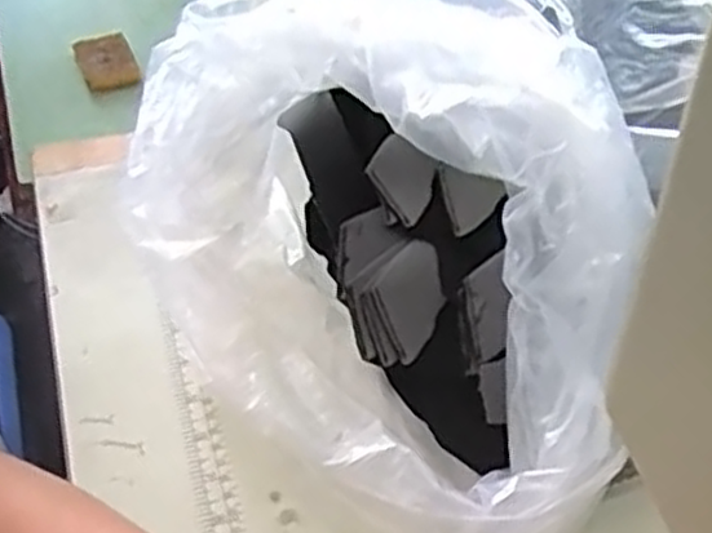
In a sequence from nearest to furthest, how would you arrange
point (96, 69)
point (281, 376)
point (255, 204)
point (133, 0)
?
point (281, 376)
point (255, 204)
point (96, 69)
point (133, 0)

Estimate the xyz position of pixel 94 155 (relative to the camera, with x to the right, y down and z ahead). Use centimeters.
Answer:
(-18.4, -7.9, 64.2)

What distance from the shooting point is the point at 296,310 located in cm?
49.0

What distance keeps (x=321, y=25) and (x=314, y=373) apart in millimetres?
176

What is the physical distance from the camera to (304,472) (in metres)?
0.474

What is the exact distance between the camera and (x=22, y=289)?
2.805ft

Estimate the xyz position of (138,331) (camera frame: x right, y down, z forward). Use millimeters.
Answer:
(-129, 38, 541)

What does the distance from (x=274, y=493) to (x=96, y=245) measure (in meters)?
0.210

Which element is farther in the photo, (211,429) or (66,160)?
(66,160)

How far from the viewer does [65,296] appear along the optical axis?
55.7 cm

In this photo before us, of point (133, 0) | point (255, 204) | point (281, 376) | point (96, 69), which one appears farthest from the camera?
point (133, 0)

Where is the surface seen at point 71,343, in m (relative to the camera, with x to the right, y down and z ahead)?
(-0.169, 0.046, 0.538)

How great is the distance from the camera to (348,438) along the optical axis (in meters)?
0.444

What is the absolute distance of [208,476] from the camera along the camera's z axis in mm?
482

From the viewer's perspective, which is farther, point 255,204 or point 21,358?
point 21,358

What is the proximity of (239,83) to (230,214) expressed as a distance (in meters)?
0.078

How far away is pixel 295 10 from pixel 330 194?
0.403 ft

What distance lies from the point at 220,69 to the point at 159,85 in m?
0.035

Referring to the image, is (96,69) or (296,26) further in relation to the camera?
(96,69)

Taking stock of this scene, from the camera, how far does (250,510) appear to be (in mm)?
474

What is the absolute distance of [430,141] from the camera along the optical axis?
440 mm

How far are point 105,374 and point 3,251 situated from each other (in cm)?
43.1

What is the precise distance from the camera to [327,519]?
470 mm
